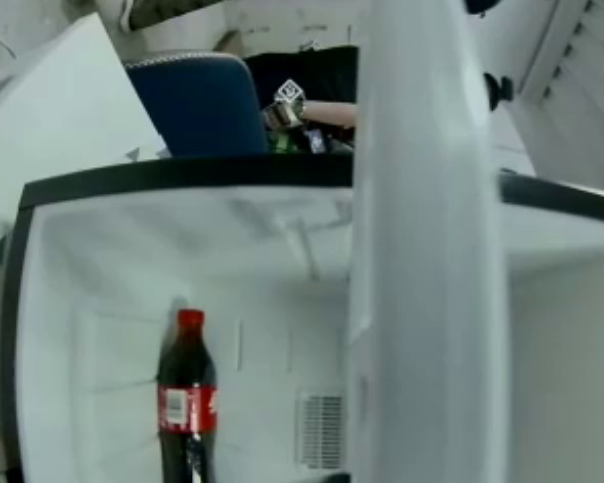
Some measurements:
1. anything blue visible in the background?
Yes, a blue chair back.
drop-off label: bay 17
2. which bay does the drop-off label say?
The label says bay 17.
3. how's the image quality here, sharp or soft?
It's fairly soft and low-res, with the big pale vertical shape in front noticeably blurred.
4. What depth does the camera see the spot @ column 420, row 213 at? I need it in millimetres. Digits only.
65
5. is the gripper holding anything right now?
I can't see anything being held by the gripper in this view.
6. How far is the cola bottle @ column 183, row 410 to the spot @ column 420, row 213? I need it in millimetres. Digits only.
339
